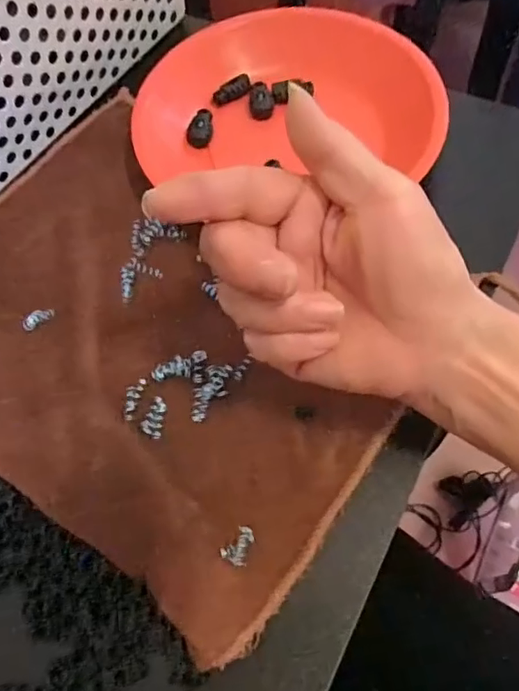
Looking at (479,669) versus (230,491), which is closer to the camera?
(230,491)

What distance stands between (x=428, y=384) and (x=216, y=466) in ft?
0.386

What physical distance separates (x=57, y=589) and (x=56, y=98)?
0.299m

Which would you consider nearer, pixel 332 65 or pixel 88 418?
pixel 88 418

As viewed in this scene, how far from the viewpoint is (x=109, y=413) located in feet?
0.982

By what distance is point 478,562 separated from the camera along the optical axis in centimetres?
88.8

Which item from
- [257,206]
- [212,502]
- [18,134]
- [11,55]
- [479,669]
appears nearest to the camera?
[257,206]

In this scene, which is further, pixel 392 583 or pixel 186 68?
pixel 392 583

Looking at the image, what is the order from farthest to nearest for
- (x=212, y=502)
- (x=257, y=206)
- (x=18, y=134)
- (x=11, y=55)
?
(x=18, y=134) → (x=11, y=55) → (x=212, y=502) → (x=257, y=206)

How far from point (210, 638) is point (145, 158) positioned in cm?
27.3

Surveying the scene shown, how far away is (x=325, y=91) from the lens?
39.2 cm

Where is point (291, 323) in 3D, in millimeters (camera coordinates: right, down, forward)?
(13, -8, 219)

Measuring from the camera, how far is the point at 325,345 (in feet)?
0.758

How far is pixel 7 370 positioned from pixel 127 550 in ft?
0.388

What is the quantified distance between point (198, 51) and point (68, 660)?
374mm

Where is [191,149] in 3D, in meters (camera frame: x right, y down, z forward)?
(-0.045, -0.129, 0.376)

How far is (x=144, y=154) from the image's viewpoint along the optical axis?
35.6cm

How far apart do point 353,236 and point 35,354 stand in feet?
0.628

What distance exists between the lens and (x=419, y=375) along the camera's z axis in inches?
9.02

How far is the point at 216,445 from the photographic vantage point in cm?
29.3

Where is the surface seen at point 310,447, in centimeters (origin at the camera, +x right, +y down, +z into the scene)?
(2.7, 5.3, 29.1)

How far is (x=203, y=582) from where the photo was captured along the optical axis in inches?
10.11

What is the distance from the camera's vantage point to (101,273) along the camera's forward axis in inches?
13.83
